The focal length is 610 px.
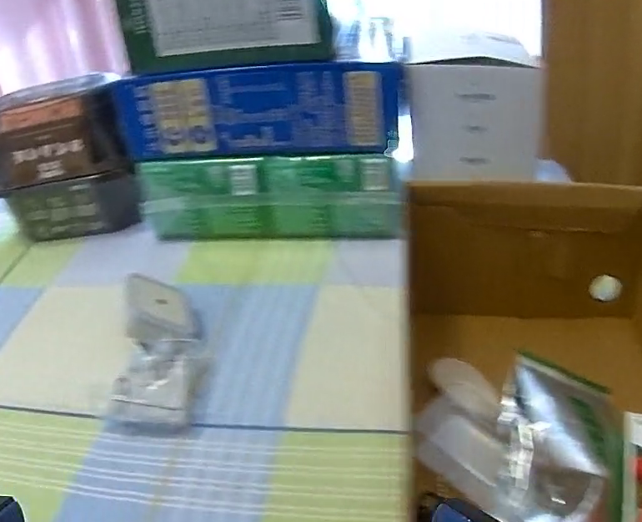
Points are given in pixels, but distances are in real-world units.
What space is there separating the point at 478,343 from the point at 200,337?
0.23 meters

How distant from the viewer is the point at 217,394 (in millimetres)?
472

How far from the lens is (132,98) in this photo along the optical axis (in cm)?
58.3

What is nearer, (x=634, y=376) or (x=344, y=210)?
(x=634, y=376)

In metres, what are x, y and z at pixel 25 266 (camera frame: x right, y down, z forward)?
(-0.332, -0.001, 0.654)

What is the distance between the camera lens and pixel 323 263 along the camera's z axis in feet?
2.00

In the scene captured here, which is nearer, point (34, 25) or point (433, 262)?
point (433, 262)

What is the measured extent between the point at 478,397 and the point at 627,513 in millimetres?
154

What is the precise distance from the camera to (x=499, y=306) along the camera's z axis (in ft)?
1.68

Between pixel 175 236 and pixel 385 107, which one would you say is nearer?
pixel 385 107

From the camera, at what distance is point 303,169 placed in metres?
0.60

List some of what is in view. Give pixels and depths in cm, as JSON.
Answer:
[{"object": "brown cardboard box", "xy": [517, 271], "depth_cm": 49.3}, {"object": "silver-green pouch", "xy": [560, 444], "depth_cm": 32.6}]

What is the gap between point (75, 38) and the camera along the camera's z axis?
1.51 meters

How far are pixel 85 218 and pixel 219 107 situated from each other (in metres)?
0.21

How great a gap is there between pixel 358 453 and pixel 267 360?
12.1cm

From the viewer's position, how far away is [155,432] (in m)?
0.44

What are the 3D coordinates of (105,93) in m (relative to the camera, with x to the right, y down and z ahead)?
(-0.221, -0.183, 0.621)

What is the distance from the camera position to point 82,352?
1.719ft
